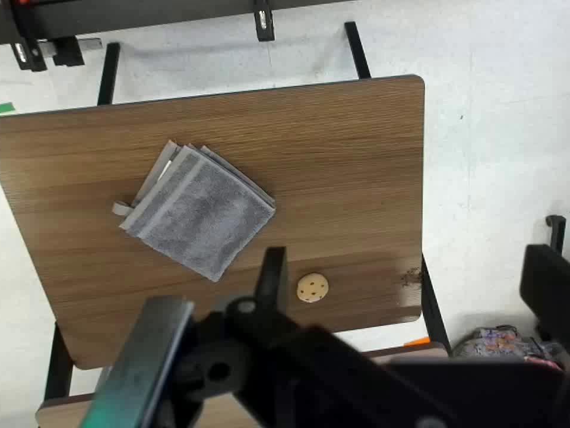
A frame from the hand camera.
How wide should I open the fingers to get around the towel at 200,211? 0.179 m
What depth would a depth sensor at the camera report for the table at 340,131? 0.650 m
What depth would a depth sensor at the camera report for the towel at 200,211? 0.661 m
